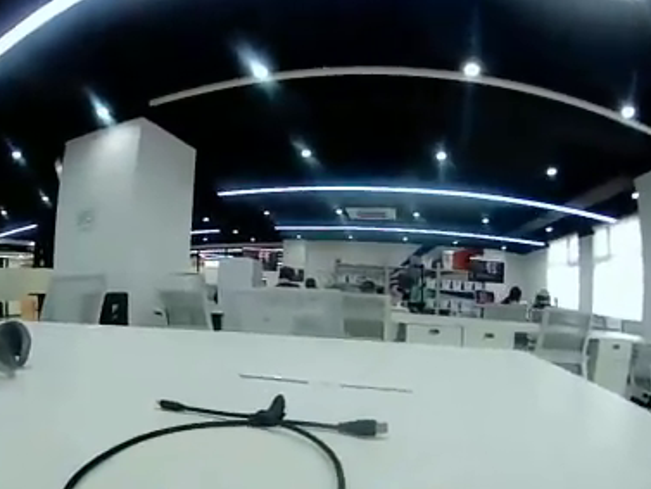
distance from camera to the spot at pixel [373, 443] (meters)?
about 0.31 m
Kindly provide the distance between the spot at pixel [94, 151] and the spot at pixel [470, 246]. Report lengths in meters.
about 5.54 m
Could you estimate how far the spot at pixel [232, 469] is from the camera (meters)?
about 0.24 m
